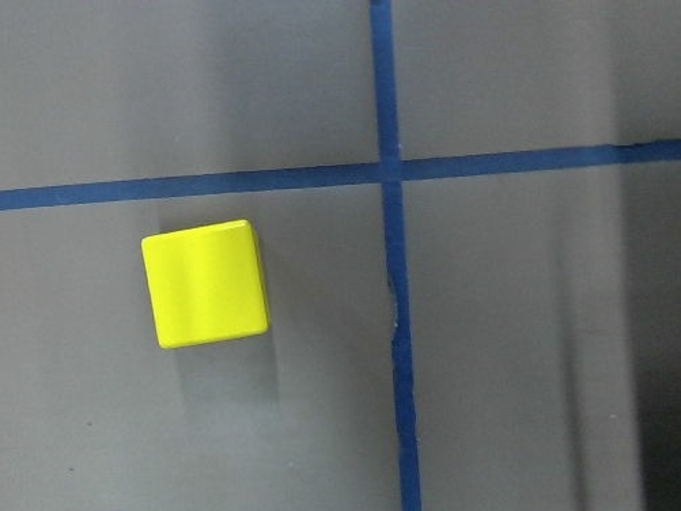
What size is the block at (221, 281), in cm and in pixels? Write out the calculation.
Physical size ~ 5.0 cm
Opposite edges: (149, 294), (262, 274)
Size in the image = sqrt((262 - 149)**2 + (294 - 274)**2) = 115 px
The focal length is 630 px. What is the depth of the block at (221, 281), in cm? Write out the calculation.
Depth = focal length * physical size / size in the image = 630 * 5.0 / 115 = 27.4 cm
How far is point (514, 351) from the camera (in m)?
0.315
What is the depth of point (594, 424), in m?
0.315
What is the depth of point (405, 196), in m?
0.314
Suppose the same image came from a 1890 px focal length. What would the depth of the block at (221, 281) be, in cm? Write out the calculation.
Depth = focal length * physical size / size in the image = 1890 * 5.0 / 115 = 82.2 cm
